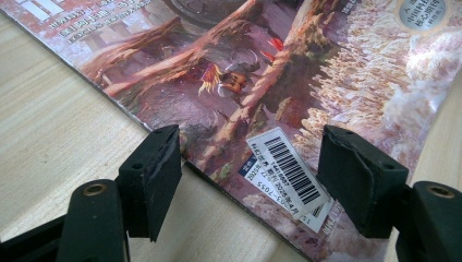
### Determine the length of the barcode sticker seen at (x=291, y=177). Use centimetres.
It measures roughly 4.0 cm.

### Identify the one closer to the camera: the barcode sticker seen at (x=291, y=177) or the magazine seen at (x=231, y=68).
Closer: the barcode sticker

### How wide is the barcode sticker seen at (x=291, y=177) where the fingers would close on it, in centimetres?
1.7 cm wide.

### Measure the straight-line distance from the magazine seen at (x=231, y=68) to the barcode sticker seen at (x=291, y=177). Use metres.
0.071 m

